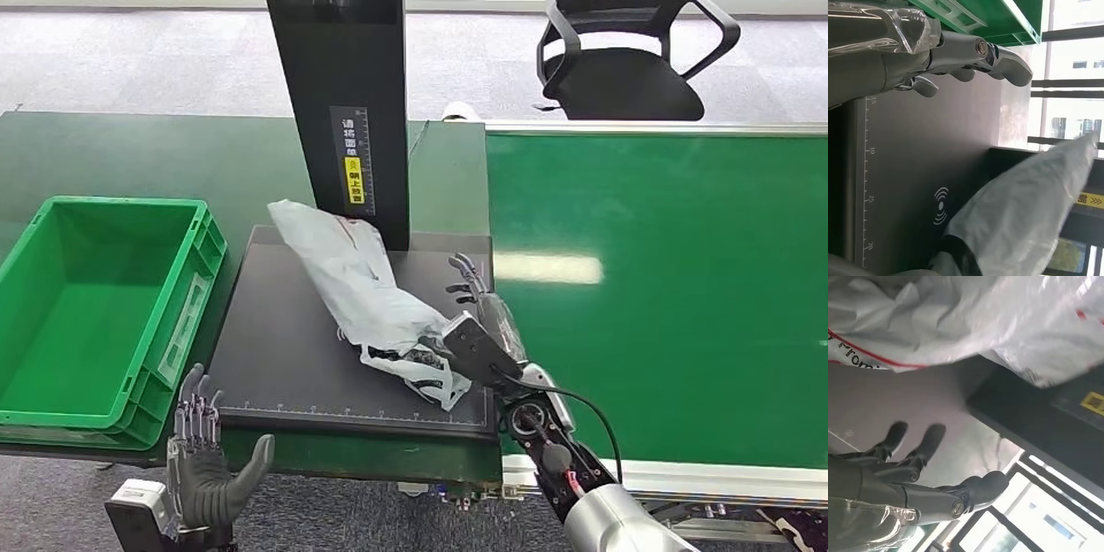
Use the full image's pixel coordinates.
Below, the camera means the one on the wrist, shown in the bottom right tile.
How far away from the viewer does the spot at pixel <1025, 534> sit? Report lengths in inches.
I'd say 97.9 in.
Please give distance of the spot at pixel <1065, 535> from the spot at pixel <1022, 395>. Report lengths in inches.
Roughly 100.4 in in a straight line.
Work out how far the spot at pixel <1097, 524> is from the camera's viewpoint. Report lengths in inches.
Around 94.4 in.
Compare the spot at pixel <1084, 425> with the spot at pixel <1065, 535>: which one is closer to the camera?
Pretty sure it's the spot at pixel <1084, 425>.
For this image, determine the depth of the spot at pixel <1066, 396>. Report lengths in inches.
That's 11.2 in.
